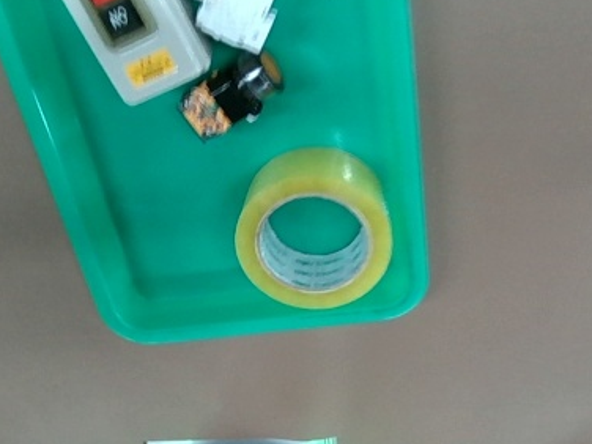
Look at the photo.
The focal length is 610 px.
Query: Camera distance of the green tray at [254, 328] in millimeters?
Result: Approximately 489 mm.
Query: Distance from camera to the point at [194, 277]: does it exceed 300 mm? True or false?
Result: True.
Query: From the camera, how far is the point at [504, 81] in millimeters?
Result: Approximately 405 mm.
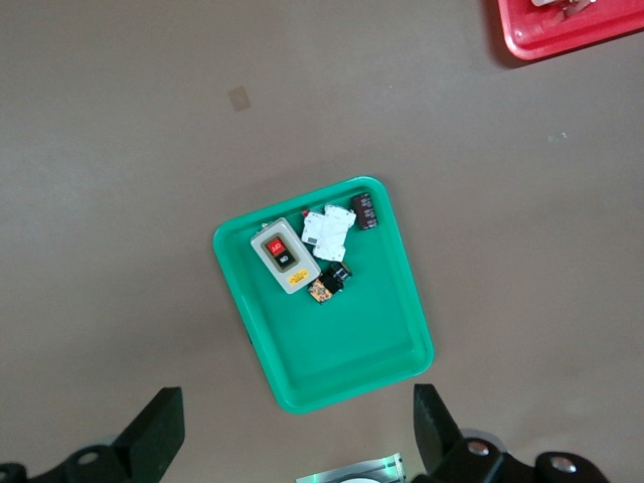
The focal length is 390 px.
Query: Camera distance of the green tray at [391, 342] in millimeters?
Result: Approximately 630 mm.
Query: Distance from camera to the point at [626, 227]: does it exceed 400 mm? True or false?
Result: True.
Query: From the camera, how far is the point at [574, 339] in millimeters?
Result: Approximately 656 mm.
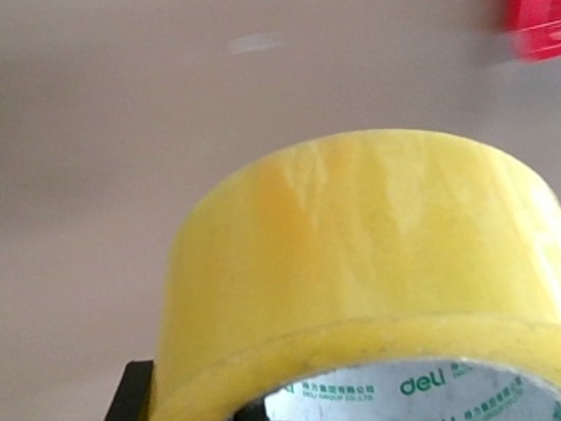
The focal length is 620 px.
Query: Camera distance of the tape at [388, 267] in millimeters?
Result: Approximately 104 mm.
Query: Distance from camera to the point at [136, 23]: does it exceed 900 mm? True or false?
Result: False.
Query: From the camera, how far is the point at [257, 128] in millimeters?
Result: Approximately 523 mm.
